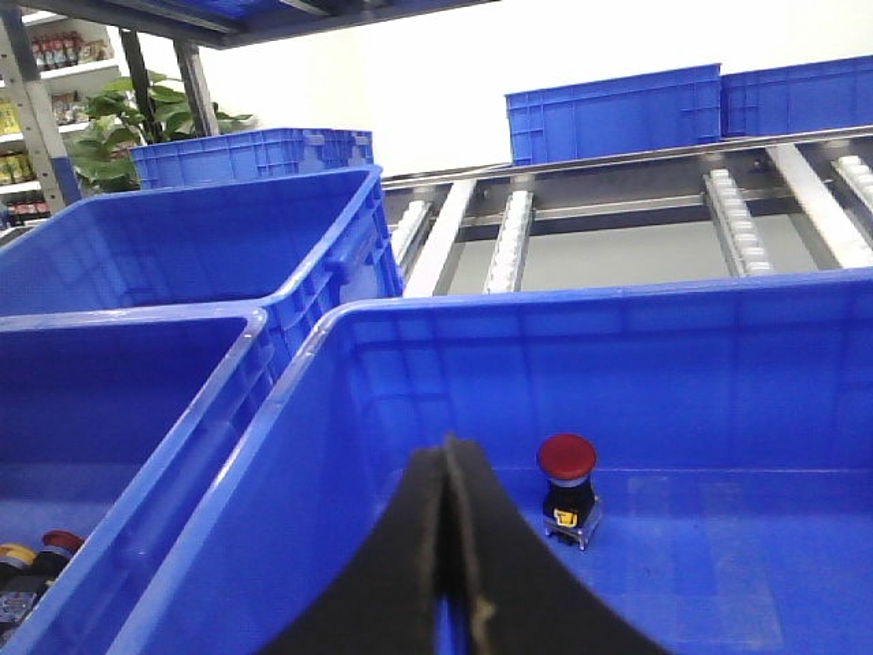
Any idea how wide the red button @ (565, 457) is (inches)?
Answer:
1.5 in, roughly.
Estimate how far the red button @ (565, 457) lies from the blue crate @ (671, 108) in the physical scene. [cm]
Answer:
Close to 106.3 cm.
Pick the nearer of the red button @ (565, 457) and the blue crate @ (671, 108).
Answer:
It looks like the red button is nearer.
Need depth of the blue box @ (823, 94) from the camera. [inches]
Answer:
Roughly 57.9 in.
